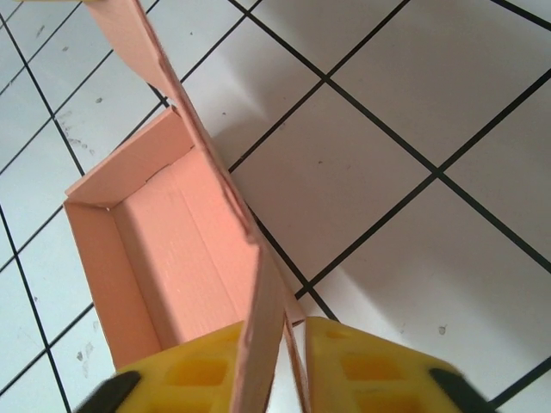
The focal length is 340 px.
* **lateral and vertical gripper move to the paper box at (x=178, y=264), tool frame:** left by 7 cm, down by 7 cm
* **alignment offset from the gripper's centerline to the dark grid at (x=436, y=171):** right by 9 cm, up by 1 cm
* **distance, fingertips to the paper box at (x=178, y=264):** 16 cm
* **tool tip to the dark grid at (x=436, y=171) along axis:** 12 cm
